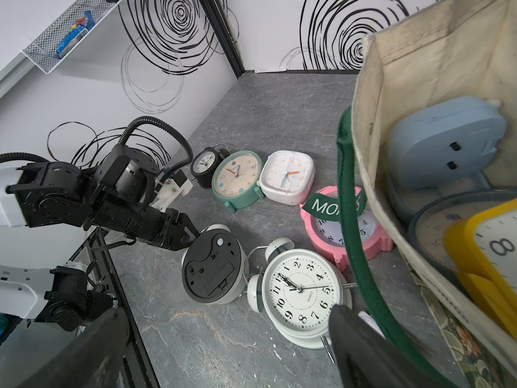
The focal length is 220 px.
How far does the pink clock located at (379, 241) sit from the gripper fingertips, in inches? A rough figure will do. Distance from the claw tips to the pink clock located at (379, 241) is estimated at 11in.
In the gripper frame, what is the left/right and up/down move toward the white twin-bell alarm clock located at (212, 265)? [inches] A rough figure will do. In the gripper's own frame, pointing the fingers straight at the white twin-bell alarm clock located at (212, 265) calls for a shift of 1in to the left and 7in down.
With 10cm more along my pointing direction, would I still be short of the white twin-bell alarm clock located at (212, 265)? Yes.
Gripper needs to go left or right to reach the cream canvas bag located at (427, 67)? The cream canvas bag located at (427, 67) is positioned to the gripper's right.
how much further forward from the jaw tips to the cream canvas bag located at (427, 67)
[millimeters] In the gripper's forward direction, the gap from the tips to the cream canvas bag located at (427, 67) measures 167mm.
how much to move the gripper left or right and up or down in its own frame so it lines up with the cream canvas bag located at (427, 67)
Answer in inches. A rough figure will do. The in-plane displacement from the gripper axis to the cream canvas bag located at (427, 67) amounts to 7in to the right and 4in up.
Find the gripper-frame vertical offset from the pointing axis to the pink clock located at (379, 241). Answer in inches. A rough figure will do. The gripper's vertical error to the pink clock located at (379, 241), expressed in its own frame, is 4in down.
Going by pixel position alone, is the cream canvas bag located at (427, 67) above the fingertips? Yes.
